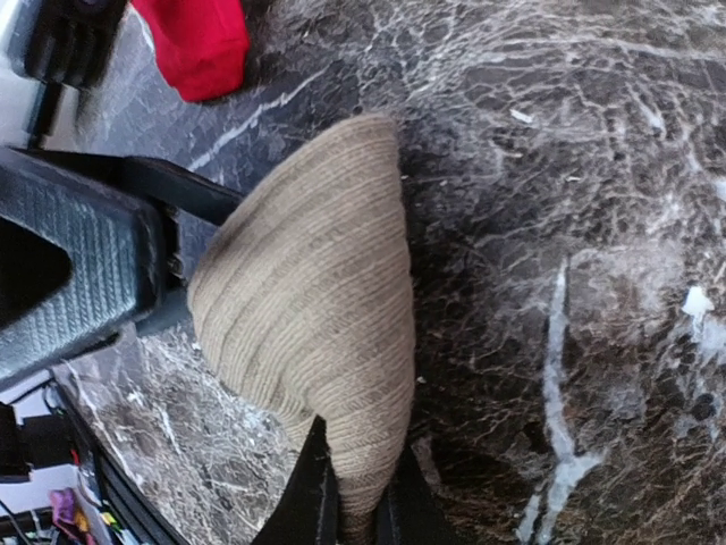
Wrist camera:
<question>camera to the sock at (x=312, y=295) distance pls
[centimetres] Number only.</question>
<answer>6.5</answer>
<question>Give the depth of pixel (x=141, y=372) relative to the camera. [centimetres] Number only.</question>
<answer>20.8</answer>
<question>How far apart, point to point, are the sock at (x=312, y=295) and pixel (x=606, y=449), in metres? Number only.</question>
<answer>0.073</answer>
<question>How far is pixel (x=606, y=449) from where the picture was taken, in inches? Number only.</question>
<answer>2.7</answer>
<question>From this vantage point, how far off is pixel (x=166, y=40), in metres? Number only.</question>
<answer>0.139</answer>
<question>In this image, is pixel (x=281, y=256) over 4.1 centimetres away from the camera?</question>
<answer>yes</answer>
